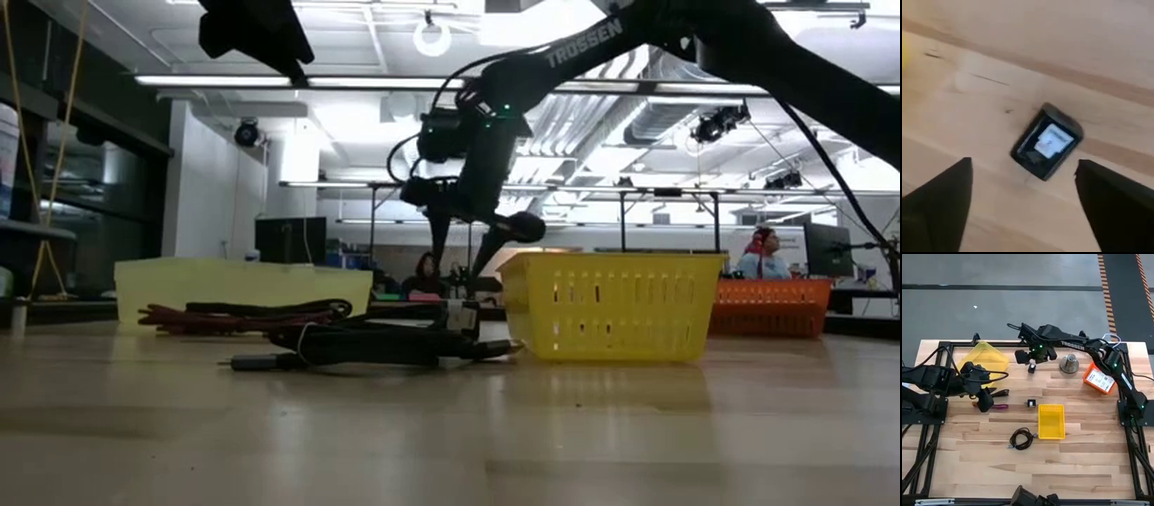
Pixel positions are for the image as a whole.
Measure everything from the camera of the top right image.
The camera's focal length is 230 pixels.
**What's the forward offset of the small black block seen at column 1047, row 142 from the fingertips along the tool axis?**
5.0 cm

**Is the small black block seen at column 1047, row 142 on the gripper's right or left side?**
Right

